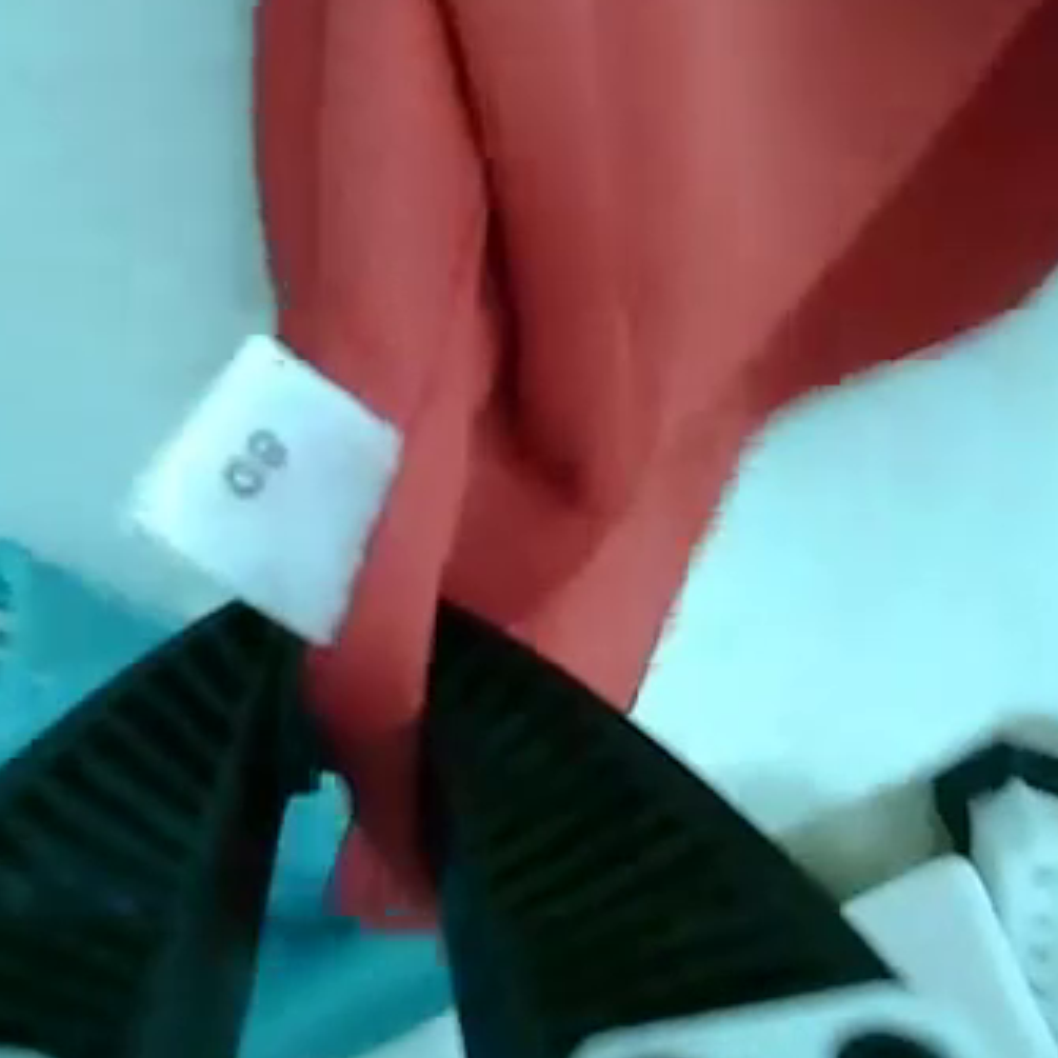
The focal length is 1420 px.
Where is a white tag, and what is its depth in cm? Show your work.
Location: (270, 481)
Edge pixels: (220, 580), (349, 396)
Span in pixels = √((349 − 220)² + (580 − 396)²) = 225 px
True span ≈ 2.1 cm
Depth = focal length × true span ÷ span in pixels = 1420 × 2.1 ÷ 225 = 13.3 cm
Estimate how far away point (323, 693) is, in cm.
12.4
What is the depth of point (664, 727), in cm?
24.8
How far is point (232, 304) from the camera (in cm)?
21.7
